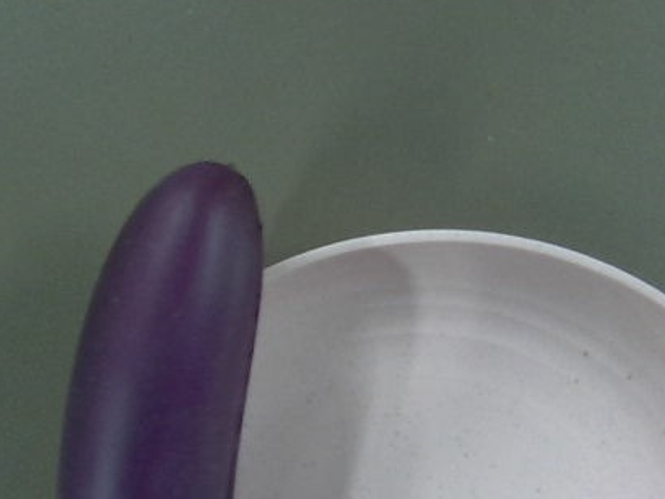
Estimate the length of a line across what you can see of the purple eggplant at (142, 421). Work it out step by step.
True span: about 3.8 cm
Edge pixels: (67, 416), (239, 429)
Span in pixels = sqrt((239 - 67)^2 + (429 - 416)^2) = 172 px
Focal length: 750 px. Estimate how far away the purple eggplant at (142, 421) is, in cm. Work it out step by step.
Depth = focal length * true span / span in pixels = 750 * 3.8 / 172 = 16.6 cm
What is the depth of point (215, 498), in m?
0.16
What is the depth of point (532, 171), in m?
0.21
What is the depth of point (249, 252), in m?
0.16
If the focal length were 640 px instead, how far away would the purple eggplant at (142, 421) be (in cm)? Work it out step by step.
Depth = focal length * true span / span in pixels = 640 * 3.8 / 172 = 14.1 cm
